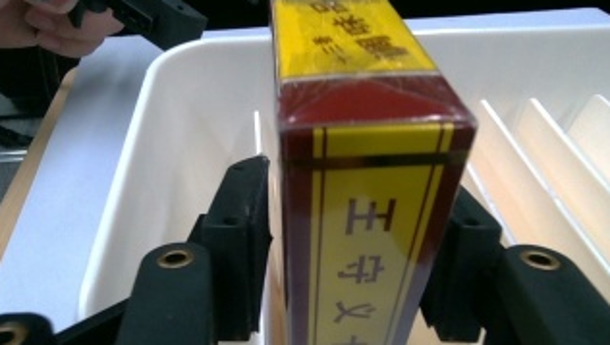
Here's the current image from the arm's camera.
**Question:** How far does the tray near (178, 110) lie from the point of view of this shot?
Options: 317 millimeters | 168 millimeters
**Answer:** 168 millimeters

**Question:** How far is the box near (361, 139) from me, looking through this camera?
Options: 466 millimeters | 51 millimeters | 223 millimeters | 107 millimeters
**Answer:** 51 millimeters

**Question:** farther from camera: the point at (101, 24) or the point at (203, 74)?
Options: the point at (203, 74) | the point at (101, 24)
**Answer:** the point at (101, 24)

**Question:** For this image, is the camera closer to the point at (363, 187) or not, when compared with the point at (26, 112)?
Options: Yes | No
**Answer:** Yes

